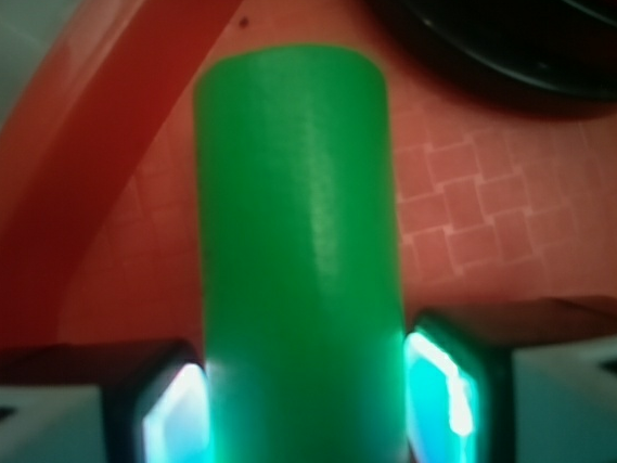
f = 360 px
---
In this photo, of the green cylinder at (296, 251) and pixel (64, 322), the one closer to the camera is the green cylinder at (296, 251).
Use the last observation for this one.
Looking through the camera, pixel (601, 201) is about 0.067 meters away.
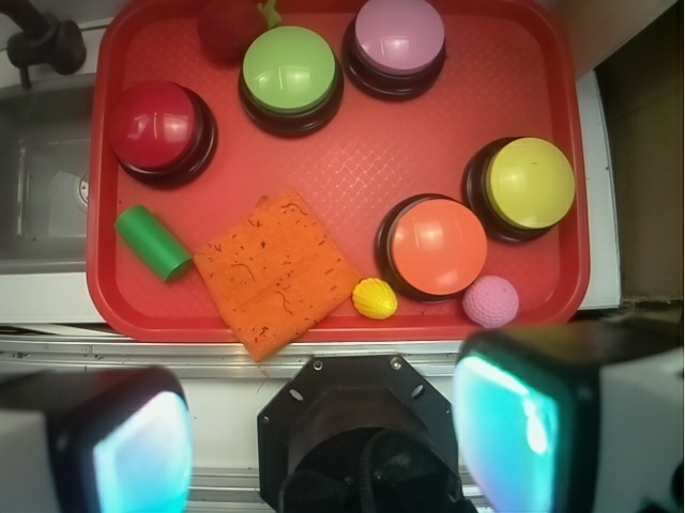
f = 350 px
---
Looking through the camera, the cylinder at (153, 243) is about 0.261 meters away.
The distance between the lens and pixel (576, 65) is 0.296 meters.
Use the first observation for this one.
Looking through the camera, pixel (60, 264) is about 0.065 meters away.
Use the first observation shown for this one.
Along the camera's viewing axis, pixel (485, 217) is 0.067 meters out.
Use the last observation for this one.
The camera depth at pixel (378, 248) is 0.282 meters.
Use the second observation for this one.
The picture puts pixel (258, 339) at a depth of 0.264 meters.
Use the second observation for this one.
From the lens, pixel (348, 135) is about 0.296 meters away.
